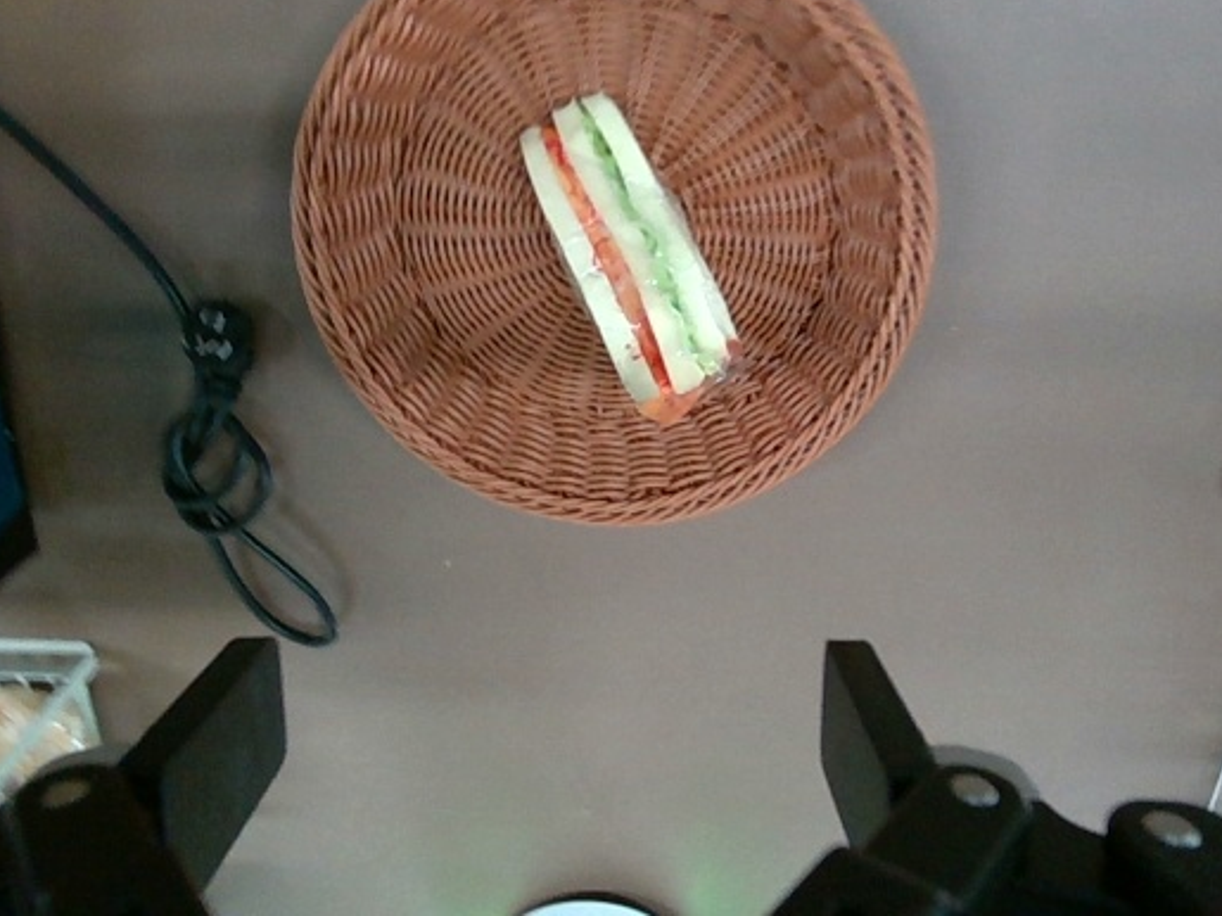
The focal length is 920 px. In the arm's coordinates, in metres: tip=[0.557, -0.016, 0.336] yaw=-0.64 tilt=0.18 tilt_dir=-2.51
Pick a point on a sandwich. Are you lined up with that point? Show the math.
Sandwich: at (627, 255)
Spot straight below the gripper: (624, 300)
Offset right in the picture: about 0.002 m
Offset up in the picture: about 0.016 m
Picture right, in the arm's axes = (cos(yaw), sin(yaw)) = (cos(-0.64), sin(-0.64)) = (0.802, -0.597)
Picture up, in the arm's axes = (-sin(yaw), cos(yaw)) = (0.597, 0.802)
Move = offset right * picture right + offset up * picture up = 0.002 * (0.802, -0.597) + 0.016 * (0.597, 0.802) = (0.011, 0.012) m
New position = tip + move = (0.557, -0.016) + (0.011, 0.012) = (0.568, -0.004) m
Distance to move = sqrt(0.011^2 + 0.012^2) = 0.016 m
Lined up (within 0.02 m)? 0.016 < 0.02, so yes
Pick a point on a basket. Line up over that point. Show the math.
Basket: at (397, 202)
Spot straight below the gripper: (624, 300)
Offset right in the picture: about -0.119 m
Offset up in the picture: about 0.025 m
Picture right, in the arm's axes = (cos(yaw), sin(yaw)) = (cos(-0.64), sin(-0.64)) = (0.802, -0.597)
Picture up, in the arm's axes = (-sin(yaw), cos(yaw)) = (0.597, 0.802)
Move = offset right * picture right + offset up * picture up = -0.119 * (0.802, -0.597) + 0.025 * (0.597, 0.802) = (-0.081, 0.091) m
New position = tip + move = (0.557, -0.016) + (-0.081, 0.091) = (0.476, 0.075) m
Distance to move = sqrt((-0.081)^2 + 0.091^2) = 0.122 m
Lined up before moving (within 0.02 m)? 0.122 >= 0.02, so no
